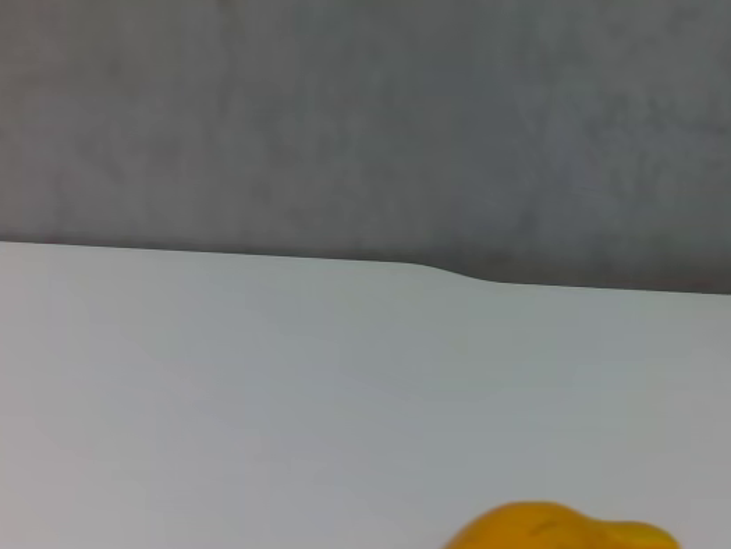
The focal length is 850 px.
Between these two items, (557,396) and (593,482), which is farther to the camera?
(557,396)

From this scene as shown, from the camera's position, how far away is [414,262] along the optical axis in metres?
0.552

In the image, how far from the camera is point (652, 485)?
0.364 metres

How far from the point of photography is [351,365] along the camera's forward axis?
42.4cm

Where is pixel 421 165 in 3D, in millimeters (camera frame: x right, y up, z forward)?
(34, 67, 518)

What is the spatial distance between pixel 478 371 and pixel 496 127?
16.0 centimetres

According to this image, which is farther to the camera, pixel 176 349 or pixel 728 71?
pixel 728 71

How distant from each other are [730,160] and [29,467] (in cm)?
43.7

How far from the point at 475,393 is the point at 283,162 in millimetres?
187

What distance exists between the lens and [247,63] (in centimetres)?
48.0

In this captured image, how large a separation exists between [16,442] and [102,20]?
0.787 feet

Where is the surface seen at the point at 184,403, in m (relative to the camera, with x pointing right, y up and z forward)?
(-0.081, -0.058, 0.380)

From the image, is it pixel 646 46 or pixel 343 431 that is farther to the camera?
pixel 646 46

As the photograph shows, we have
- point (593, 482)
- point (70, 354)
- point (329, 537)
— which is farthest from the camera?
point (70, 354)

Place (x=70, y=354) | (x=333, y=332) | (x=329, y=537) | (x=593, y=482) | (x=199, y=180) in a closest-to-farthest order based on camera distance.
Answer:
(x=329, y=537), (x=593, y=482), (x=70, y=354), (x=333, y=332), (x=199, y=180)

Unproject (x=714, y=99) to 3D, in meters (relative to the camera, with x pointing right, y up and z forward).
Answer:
(0.208, 0.105, 0.519)

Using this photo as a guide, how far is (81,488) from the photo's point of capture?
0.324 m

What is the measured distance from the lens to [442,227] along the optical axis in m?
0.539

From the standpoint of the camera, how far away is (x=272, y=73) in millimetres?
484

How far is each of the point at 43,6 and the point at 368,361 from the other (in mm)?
261

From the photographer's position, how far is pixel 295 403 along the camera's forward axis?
38.8cm

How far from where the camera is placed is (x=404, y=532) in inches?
12.65

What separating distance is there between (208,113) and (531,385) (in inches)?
9.32
